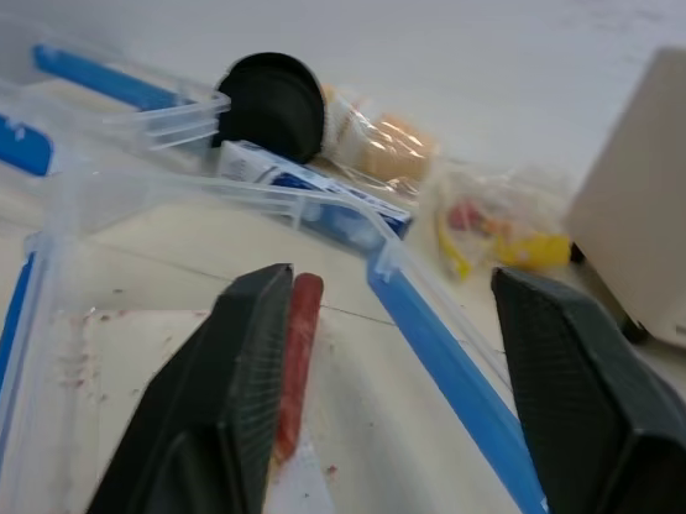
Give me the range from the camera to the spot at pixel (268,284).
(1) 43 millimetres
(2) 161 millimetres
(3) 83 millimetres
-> (3) 83 millimetres
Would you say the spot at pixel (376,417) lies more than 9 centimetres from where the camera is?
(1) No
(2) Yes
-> (2) Yes
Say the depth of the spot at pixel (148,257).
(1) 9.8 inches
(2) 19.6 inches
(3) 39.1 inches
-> (1) 9.8 inches
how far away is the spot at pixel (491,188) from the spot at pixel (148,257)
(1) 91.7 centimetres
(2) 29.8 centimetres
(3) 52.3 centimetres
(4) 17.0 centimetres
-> (2) 29.8 centimetres
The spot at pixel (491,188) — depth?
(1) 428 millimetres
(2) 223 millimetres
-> (1) 428 millimetres
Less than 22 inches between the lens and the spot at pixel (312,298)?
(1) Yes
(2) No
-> (1) Yes
